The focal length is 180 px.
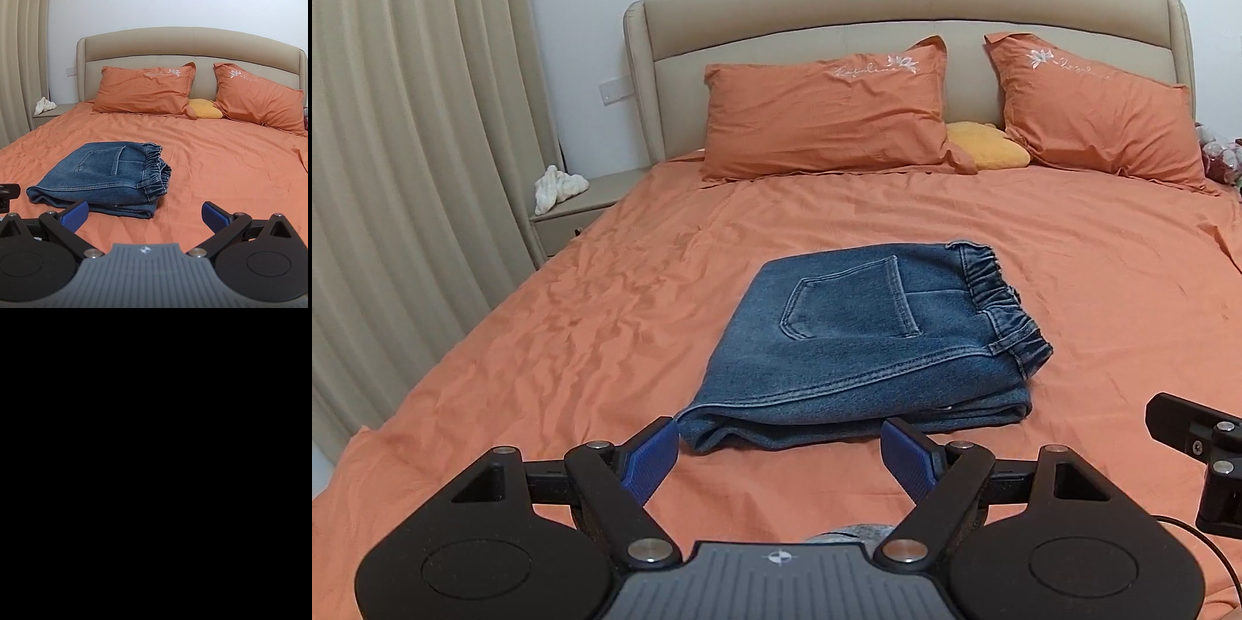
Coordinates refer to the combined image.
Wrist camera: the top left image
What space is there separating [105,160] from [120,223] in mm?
192

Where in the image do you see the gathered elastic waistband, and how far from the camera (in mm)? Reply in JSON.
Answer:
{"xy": [156, 170], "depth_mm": 423}

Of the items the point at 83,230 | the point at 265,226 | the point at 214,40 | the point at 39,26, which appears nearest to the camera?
the point at 265,226

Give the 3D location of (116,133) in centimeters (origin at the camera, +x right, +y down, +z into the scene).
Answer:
(-17.5, -9.7, 80.8)

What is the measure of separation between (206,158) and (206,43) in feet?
3.047

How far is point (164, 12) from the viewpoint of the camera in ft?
3.466

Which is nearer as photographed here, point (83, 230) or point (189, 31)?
point (83, 230)

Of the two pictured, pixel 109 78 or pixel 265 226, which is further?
pixel 109 78

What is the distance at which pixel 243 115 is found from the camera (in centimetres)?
93.1

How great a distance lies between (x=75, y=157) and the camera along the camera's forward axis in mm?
508

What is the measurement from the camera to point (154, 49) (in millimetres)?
1146

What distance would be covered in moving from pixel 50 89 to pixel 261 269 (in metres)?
2.060

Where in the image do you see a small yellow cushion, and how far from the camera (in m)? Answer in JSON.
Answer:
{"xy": [205, 111], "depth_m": 0.978}

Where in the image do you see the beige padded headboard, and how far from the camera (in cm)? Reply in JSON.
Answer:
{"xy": [191, 45], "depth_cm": 106.7}

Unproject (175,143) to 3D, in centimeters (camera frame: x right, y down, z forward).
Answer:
(8.7, -4.3, 71.4)

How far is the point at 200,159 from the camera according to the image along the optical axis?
60.6 cm

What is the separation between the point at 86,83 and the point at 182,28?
2.960ft

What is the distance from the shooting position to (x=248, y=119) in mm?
932

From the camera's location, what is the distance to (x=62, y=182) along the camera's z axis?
0.402 m

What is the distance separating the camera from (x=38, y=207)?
0.389m
